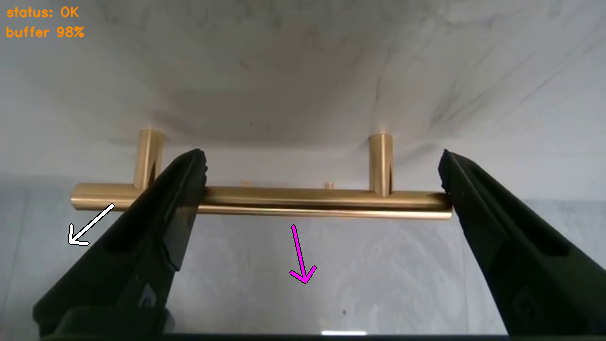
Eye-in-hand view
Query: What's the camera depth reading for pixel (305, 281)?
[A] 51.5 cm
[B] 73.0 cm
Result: [A] 51.5 cm
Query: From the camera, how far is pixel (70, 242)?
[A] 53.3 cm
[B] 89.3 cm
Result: [A] 53.3 cm
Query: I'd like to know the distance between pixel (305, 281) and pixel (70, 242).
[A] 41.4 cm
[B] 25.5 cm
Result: [A] 41.4 cm
